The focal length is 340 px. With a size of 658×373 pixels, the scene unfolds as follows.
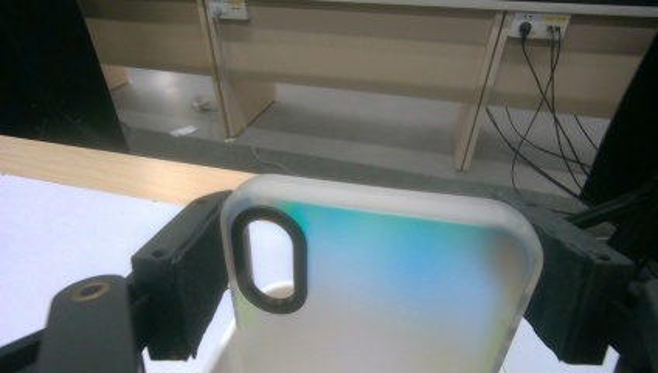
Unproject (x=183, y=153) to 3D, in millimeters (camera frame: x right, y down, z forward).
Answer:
(-712, -166, 1651)

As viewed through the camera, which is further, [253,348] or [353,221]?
[253,348]

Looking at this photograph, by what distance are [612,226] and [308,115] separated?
150.3 cm

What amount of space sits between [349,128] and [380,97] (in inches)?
19.73

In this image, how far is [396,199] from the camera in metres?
0.071

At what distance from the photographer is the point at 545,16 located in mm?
1111

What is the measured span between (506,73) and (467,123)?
253mm

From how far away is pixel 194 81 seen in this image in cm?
244.2

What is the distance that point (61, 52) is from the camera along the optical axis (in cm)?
111.8

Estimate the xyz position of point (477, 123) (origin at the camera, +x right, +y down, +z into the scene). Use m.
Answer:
(0.629, -0.269, 1.428)

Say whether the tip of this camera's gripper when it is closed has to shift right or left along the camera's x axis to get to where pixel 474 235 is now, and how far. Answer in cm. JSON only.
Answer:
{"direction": "right", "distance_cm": 2.1}

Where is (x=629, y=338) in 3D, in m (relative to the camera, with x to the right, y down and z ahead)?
(0.058, 0.029, 0.065)

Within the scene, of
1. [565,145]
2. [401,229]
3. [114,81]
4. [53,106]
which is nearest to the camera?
[401,229]

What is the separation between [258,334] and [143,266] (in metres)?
0.038

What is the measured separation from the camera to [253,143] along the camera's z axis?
1.730 meters

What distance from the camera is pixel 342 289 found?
80mm

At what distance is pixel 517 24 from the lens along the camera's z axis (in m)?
1.149

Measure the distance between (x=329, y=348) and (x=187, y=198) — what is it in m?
0.327

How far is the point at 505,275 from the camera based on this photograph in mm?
72

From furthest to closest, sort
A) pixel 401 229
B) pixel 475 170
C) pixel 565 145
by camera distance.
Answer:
pixel 475 170 > pixel 565 145 > pixel 401 229

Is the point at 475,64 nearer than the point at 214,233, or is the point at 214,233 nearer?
the point at 214,233

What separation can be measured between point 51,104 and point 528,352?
1581 millimetres

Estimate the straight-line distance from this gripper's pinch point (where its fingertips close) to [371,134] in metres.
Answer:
1.755

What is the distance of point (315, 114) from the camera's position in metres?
2.023

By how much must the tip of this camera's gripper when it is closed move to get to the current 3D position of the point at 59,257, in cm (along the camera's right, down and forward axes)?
(-23.7, 5.3, 17.1)

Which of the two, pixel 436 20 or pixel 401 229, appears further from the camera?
pixel 436 20

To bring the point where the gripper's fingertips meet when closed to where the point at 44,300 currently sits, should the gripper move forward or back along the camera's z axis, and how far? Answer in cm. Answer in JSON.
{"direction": "forward", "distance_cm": 13.6}
